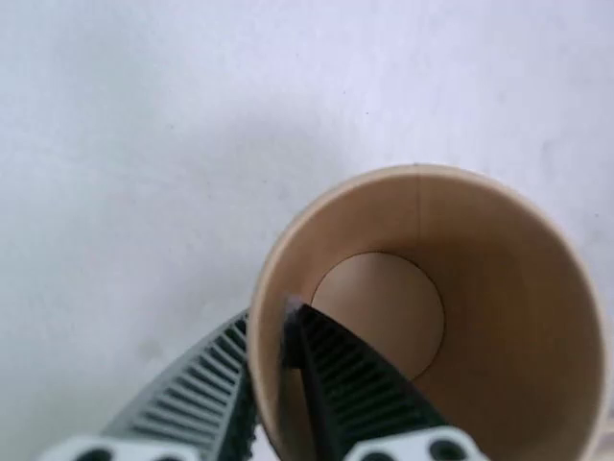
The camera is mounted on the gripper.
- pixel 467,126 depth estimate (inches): 6.5
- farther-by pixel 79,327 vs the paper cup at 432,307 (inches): 1.0
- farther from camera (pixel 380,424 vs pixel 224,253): pixel 224,253
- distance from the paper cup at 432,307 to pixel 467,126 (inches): 2.8
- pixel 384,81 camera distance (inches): 6.7
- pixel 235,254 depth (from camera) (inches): 6.7
